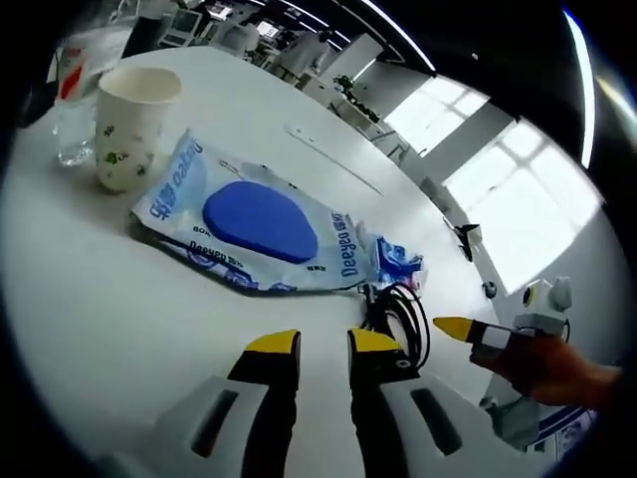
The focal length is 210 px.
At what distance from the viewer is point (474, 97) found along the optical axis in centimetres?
240.6

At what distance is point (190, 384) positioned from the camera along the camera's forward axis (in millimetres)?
78

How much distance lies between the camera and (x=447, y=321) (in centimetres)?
19.9

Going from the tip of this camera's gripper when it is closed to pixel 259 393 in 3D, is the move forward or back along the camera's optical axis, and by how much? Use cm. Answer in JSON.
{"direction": "back", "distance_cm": 6.6}

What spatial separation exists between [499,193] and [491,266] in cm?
94.5

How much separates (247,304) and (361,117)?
3.760 metres

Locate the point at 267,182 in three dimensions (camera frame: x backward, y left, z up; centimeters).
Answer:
(-20.8, 6.0, 5.8)

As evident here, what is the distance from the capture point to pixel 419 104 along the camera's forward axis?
3.429 m

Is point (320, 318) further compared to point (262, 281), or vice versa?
point (320, 318)

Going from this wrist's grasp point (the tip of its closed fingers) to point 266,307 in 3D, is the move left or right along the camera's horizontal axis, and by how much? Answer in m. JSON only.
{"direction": "left", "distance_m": 0.041}

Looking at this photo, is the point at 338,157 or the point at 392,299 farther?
the point at 338,157

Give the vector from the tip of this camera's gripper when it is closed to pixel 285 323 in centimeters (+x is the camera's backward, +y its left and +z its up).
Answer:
(-2.3, 2.7, -1.3)

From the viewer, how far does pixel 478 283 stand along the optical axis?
1.067 meters

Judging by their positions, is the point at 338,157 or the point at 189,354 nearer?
the point at 189,354

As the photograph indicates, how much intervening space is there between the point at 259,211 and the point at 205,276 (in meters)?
0.077

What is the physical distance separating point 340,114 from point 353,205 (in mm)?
3974

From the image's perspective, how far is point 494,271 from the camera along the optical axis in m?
1.763

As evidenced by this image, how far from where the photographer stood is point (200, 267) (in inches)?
4.97

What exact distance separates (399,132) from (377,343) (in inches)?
176.50

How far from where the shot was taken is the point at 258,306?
141 millimetres

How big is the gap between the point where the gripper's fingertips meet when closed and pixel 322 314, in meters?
0.054

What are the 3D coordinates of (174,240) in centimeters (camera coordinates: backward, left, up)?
(-11.2, 9.8, -0.1)

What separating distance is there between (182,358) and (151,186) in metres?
0.113

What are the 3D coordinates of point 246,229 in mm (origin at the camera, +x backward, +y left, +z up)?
(-160, 63, 7)

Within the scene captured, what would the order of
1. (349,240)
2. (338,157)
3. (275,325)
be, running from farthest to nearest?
(338,157), (349,240), (275,325)

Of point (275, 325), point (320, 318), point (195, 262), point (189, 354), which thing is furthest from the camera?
point (320, 318)

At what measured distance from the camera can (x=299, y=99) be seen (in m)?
0.615
